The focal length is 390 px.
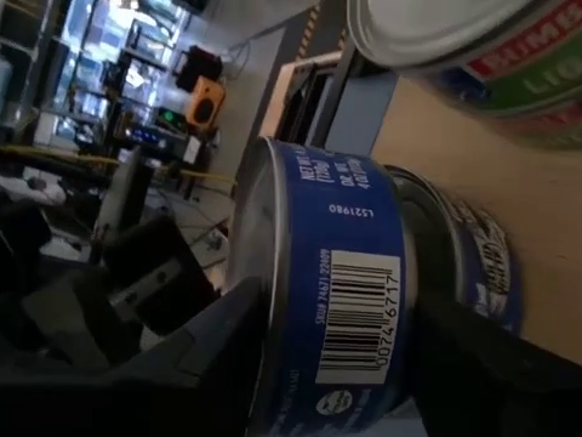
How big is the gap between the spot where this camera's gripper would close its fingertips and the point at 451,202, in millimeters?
48

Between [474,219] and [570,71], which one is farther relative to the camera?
[474,219]

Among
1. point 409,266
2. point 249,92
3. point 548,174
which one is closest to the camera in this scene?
point 409,266

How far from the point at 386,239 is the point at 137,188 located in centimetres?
112.8

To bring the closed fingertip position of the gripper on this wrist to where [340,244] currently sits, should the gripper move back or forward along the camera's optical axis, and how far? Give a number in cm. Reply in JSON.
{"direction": "back", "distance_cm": 2.4}

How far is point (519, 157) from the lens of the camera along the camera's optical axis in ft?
0.431

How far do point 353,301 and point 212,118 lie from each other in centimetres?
362.8

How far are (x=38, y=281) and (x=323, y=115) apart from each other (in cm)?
40.6

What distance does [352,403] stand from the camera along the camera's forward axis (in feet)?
0.282

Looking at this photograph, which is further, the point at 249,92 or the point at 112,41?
the point at 112,41

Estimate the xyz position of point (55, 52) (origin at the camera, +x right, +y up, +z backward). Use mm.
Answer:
(-2290, 1607, -3774)

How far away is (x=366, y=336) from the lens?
83mm

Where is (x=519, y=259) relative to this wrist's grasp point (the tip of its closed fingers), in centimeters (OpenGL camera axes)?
(6.2, 0.6, -1.4)

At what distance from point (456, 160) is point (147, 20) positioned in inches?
177.08

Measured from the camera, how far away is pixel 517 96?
9.3cm

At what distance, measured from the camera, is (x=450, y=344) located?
0.072 metres

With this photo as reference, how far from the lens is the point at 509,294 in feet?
0.381

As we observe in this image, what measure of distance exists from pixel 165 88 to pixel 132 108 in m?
0.411

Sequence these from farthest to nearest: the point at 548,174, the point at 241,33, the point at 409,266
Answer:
the point at 241,33 → the point at 548,174 → the point at 409,266

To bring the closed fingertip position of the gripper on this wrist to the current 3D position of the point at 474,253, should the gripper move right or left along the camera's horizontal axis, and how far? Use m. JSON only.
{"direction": "right", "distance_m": 0.043}

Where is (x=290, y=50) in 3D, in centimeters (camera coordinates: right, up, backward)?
(-0.4, 106.3, -248.8)

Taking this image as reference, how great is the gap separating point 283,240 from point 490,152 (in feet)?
0.323

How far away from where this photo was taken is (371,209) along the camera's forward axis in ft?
0.298

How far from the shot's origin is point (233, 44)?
11.702 feet

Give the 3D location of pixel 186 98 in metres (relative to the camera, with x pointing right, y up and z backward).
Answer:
(-0.982, 1.118, -3.673)

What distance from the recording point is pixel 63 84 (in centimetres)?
386.0
